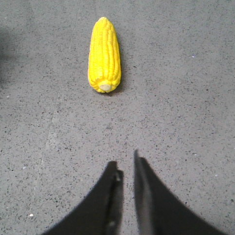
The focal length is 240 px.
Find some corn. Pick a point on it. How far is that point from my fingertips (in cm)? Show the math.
Where the fingertips would meet: pixel (128, 178), depth ≈ 11.7 cm
Corn: pixel (105, 54), depth ≈ 37.7 cm
Ahead = object depth − fingertip depth = 37.7 − 11.7 = 26.0 cm
Right of the fingertips ≈ -3.0 cm
Down from the fingertips ≈ -12.1 cm
Straight-line distance = √(ahead² + right² + down²) = √(26.0² + (-3.0)² + (-12.1)²) = 28.8 cm
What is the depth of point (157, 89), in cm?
39.0
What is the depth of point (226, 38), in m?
0.467
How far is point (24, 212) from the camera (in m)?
0.277
